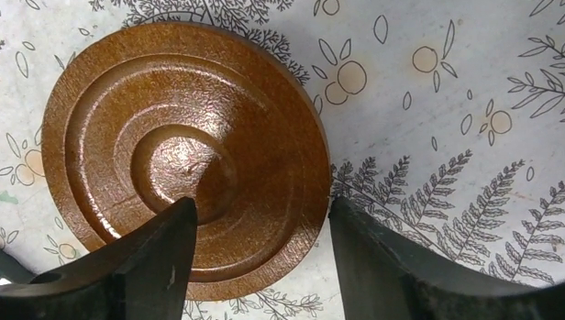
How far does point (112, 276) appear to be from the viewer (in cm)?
7.5

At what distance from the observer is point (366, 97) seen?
0.453ft

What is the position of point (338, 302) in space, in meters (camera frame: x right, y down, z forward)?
(0.024, 0.060, 0.169)

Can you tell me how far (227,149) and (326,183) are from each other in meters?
0.037

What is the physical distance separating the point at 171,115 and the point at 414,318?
0.102m

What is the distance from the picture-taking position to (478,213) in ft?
0.487

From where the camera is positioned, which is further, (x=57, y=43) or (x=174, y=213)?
(x=57, y=43)

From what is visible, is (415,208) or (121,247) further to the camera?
(415,208)

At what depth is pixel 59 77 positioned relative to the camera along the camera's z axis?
0.485 ft

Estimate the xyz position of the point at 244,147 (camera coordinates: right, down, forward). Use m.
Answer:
(-0.013, -0.004, 0.138)

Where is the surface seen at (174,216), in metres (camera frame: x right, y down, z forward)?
(-0.032, 0.017, 0.118)

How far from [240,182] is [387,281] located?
0.242 ft

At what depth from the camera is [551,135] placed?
0.136m

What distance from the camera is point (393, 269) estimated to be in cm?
8.1

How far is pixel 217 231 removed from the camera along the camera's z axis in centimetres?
15.2

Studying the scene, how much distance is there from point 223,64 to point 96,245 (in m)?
0.092

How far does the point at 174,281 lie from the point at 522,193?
0.122 meters

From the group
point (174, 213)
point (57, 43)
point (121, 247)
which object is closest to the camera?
point (121, 247)

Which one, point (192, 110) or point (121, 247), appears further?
point (192, 110)

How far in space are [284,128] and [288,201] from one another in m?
0.027

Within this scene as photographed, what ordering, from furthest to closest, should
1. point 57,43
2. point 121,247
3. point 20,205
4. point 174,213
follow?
1. point 20,205
2. point 57,43
3. point 174,213
4. point 121,247

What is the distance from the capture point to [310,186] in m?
0.139

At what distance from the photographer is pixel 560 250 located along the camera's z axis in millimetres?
150
